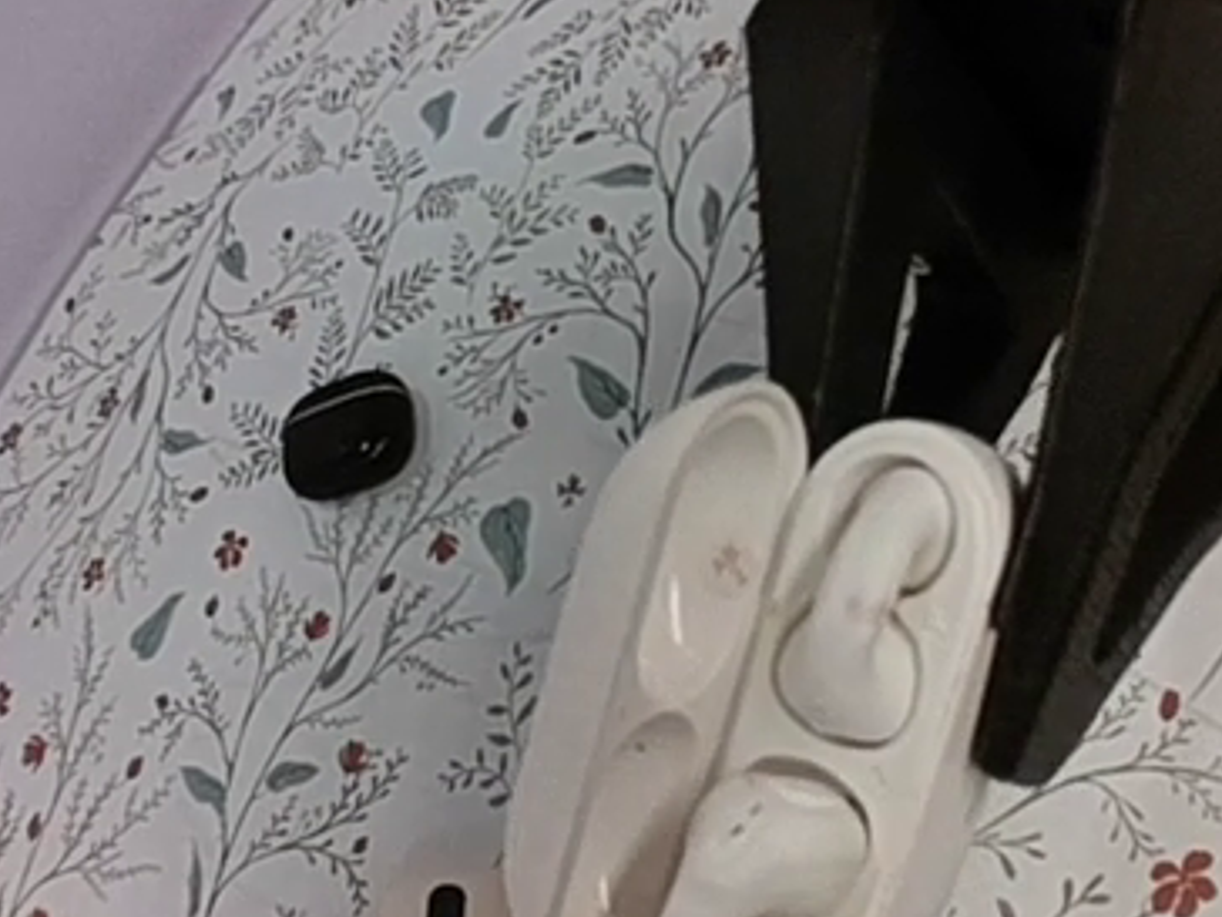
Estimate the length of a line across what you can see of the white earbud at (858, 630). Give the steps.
Physical size ≈ 2.6 cm
Opposite edges: (833, 737), (896, 469)
Size in the image = sqrt((896 - 833)^2 + (737 - 469)^2) = 275 px
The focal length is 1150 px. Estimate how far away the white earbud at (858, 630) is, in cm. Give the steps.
Distance = focal length * physical size / size in the image = 1150 * 2.6 / 275 = 10.9 cm
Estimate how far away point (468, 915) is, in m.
0.293
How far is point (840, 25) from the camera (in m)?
0.120
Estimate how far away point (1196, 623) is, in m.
0.288
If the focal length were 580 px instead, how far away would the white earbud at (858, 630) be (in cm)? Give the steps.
Distance = focal length * physical size / size in the image = 580 * 2.6 / 275 = 5.5 cm
